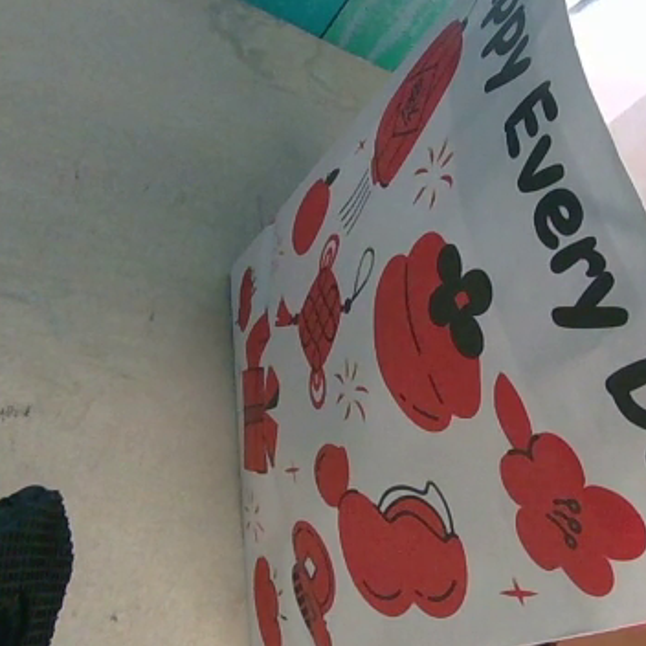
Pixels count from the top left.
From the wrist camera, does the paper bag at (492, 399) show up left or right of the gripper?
right
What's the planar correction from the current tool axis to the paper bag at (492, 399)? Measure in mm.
30 to the right and 41 down
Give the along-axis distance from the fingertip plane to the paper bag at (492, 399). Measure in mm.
81
